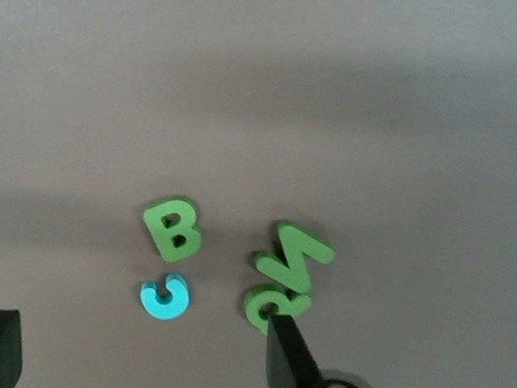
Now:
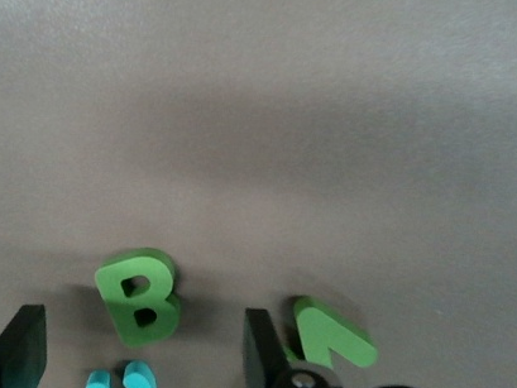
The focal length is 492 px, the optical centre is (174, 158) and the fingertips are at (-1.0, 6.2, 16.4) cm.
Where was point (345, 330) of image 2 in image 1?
[312, 239]
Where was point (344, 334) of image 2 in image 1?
[311, 242]
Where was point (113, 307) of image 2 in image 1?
[156, 235]
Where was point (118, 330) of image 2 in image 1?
[160, 250]
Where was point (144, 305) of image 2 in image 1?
[177, 233]
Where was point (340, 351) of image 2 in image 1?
[309, 254]
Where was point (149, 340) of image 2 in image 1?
[182, 256]
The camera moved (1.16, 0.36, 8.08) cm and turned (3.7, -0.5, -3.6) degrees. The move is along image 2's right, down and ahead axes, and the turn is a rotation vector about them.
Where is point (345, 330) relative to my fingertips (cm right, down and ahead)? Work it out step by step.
Match in image 1: (312, 239)
Lens distortion: small
With the camera's turn undone = (312, 239) rotated by (-3.7, 0.5, 3.6) degrees = (312, 281)
Shift in y = 281 - 330 = -49 px
Pixels from centre = 281 - 158 = 123 px
Depth = (focal length * move down - pixels from centre * move ahead) / shift = (492 * 0.36 - 123 * 8.08) / (-49) = (177.12 - 993.84) / (-49) = -816.72 / (-49) = 16.7 cm
Right of the camera = (x - centre x) * depth / focal length = (345 - 174) * 16.7 / 492 = 5.8 cm
Down from the camera = (y - centre y) * depth / focal length = (330 - 158) * 16.7 / 492 = 5.8 cm
Offset = (right, down, depth) - fingertips = (5.8, 5.8, 16.7) - (-1.0, 6.2, 16.4) = (6.8, -0.4, 0.3) cm
Between the fingers? no
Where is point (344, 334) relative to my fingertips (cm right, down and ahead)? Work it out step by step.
Match in image 1: (311, 242)
Lens distortion: small
With the camera's turn undone = (311, 242) rotated by (-3.7, 0.5, 3.6) degrees = (311, 284)
Shift in y = 284 - 334 = -50 px
Pixels from centre = 284 - 158 = 126 px
Depth = (focal length * move down - pixels from centre * move ahead) / shift = (492 * 0.36 - 126 * 8.08) / (-50) = (177.12 - 1018.08) / (-50) = -840.96 / (-50) = 16.8 cm
Right of the camera = (x - centre x) * depth / focal length = (344 - 174) * 16.8 / 492 = 5.8 cm
Down from the camera = (y - centre y) * depth / focal length = (334 - 158) * 16.8 / 492 = 6.0 cm
Offset = (right, down, depth) - fingertips = (5.8, 6.0, 16.8) - (-1.0, 6.2, 16.4) = (6.8, -0.2, 0.4) cm
Between the fingers? no
